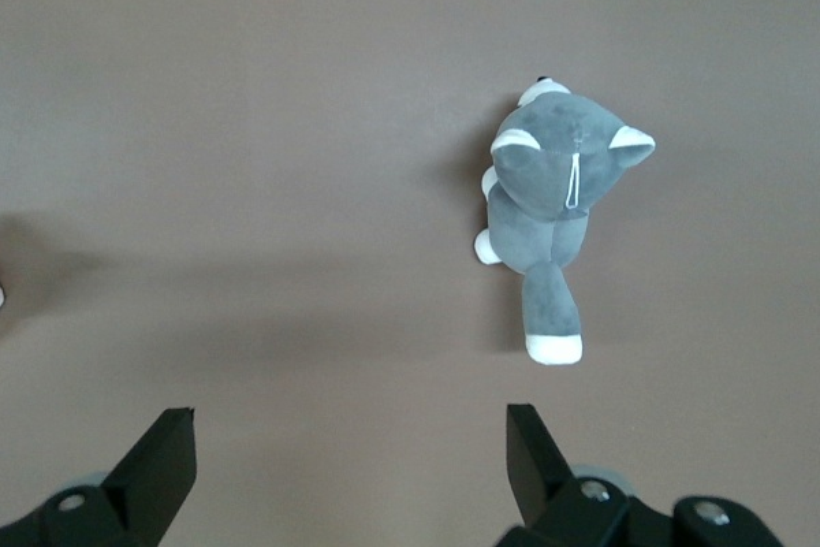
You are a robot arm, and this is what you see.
Question: am i left of the toy near (561, 151)
Answer: yes

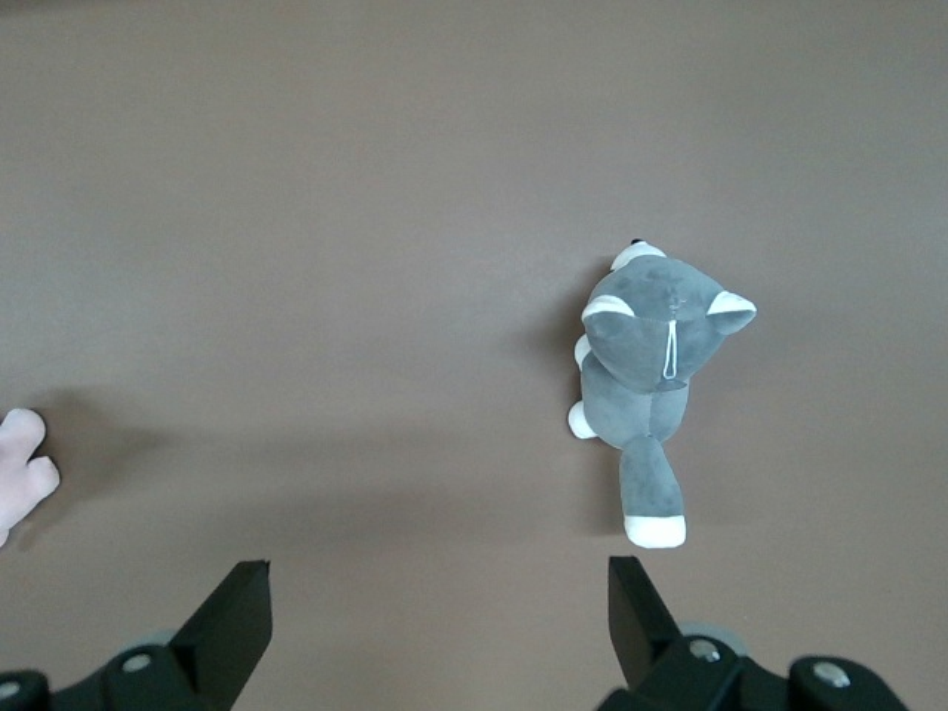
Question: am i left of the toy near (656, 319)
Answer: yes

